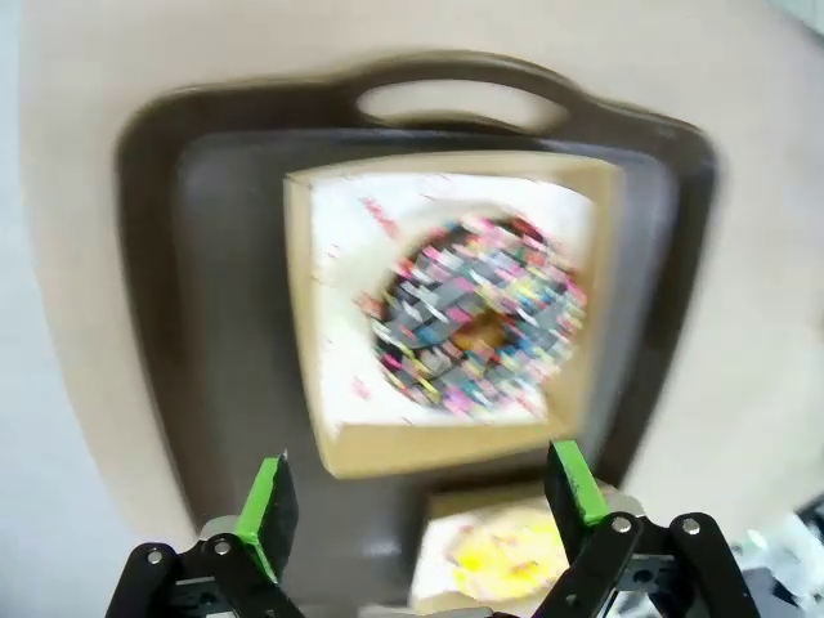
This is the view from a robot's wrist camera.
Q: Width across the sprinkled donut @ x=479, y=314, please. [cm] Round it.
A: 9 centimetres
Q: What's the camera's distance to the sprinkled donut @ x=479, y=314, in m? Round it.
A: 0.19 metres
